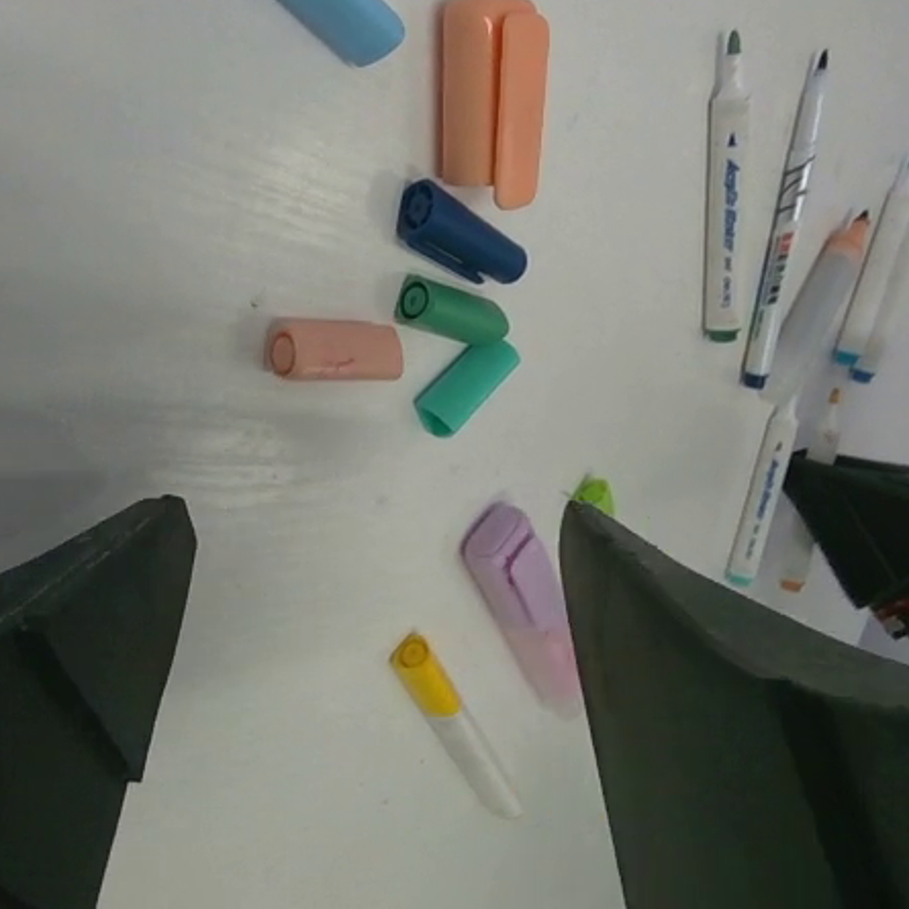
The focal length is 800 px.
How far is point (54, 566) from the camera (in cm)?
10.5
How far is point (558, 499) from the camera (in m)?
0.273
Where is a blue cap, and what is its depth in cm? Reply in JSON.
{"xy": [436, 223], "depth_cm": 17.8}
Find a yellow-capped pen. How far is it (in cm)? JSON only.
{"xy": [417, 664], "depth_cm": 23.4}
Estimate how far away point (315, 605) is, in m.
0.205
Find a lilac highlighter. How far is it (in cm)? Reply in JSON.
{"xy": [513, 570], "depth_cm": 23.6}
